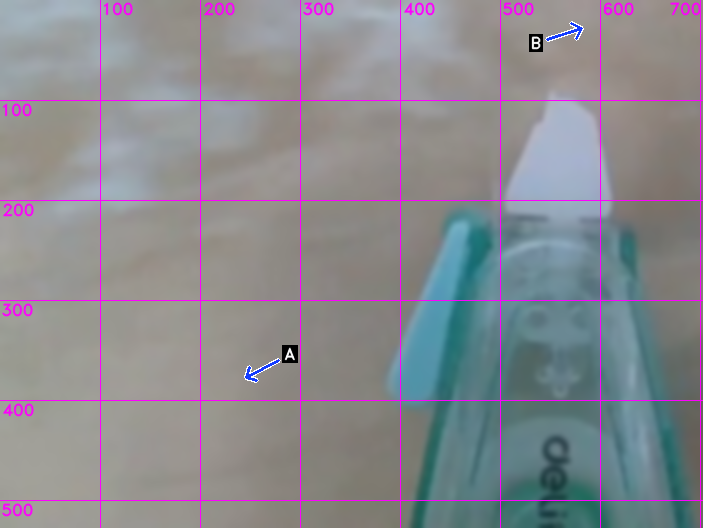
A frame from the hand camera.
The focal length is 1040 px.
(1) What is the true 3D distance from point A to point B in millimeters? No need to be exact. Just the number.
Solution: 43
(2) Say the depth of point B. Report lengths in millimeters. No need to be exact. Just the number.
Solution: 88
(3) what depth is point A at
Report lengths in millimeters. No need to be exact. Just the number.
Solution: 97
